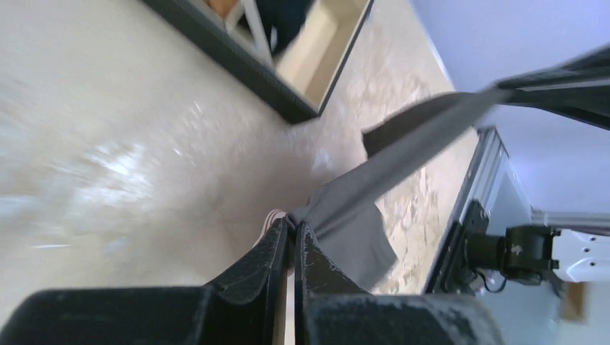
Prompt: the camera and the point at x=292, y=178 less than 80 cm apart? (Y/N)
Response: Y

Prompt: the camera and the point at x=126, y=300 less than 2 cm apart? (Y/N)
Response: N

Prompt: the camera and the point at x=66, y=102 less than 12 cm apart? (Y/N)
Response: N

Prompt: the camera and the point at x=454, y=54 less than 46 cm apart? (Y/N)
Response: N

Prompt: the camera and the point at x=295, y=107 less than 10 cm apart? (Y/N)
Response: N

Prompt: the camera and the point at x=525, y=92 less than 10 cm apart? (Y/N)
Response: N

